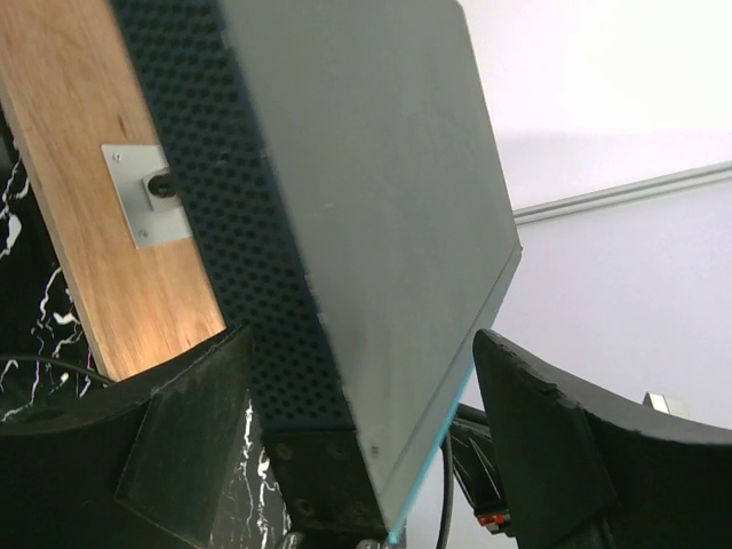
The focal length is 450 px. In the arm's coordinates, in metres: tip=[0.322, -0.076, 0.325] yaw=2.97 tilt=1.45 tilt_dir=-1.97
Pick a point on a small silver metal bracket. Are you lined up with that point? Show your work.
Small silver metal bracket: at (156, 220)
Going straight down, the gripper lands at: (348, 338)
Gap right in the image ≈ 0.108 m (measured parallel to the ground, though from here the point appears left of the landing spot)
Gap up in the image ≈ 0.198 m
Image right, in the arm's axes = (cos(yaw), sin(yaw)) = (cos(2.97), sin(2.97)) = (-0.985, 0.171)
Image up, in the arm's axes = (-sin(yaw), cos(yaw)) = (-0.171, -0.985)
Move = gap right × image right + gap up × image up = 0.108 × (-0.985, 0.171) + 0.198 × (-0.171, -0.985) = (-0.140, -0.177) m
Target = tip + move = (0.322, -0.076) + (-0.140, -0.177) = (0.182, -0.253) m
Length of the move = √((-0.140)² + (-0.177)²) = 0.226 m
Lined up (within 0.02 m)? 0.226 ≥ 0.02, so no
